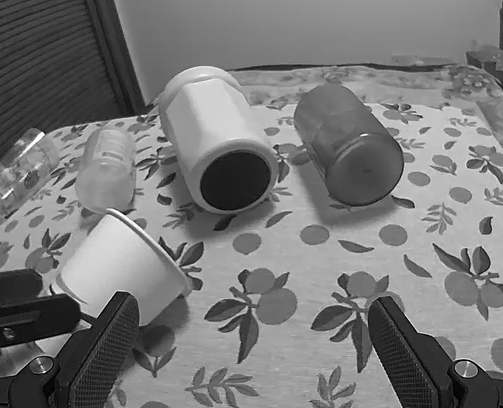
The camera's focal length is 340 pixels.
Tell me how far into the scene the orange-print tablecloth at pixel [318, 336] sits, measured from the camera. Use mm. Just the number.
174

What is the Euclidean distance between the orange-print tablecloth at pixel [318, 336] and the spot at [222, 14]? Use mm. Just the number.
2192

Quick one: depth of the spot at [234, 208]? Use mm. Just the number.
260

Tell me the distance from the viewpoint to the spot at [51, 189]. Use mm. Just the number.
355

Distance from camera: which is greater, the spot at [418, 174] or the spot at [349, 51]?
spot at [349, 51]

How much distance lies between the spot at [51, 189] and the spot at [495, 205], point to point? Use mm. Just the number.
454

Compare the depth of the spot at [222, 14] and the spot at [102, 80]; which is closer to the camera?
spot at [102, 80]

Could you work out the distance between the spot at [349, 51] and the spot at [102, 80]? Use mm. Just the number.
1496

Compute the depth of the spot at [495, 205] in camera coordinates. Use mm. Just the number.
222

